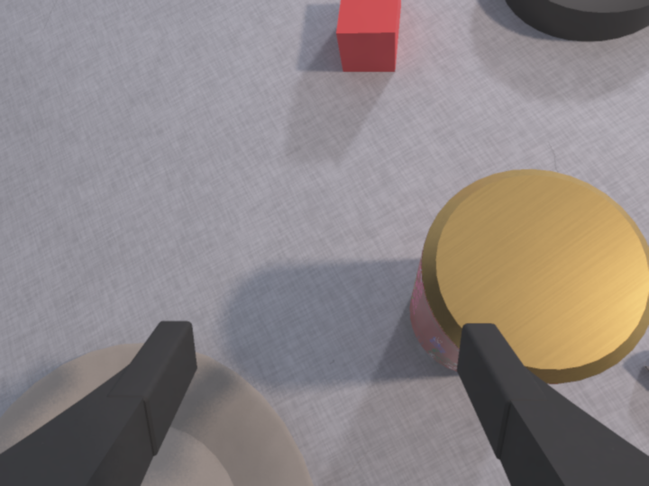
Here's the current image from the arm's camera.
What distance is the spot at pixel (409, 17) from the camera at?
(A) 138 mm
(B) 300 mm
B
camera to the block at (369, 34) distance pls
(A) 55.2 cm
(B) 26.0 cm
B
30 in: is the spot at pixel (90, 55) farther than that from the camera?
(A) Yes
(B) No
B
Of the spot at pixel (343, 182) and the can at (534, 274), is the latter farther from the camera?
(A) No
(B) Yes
A
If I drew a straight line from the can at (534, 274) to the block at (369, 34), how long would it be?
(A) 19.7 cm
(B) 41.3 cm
A
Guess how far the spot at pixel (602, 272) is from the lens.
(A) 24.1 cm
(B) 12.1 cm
B
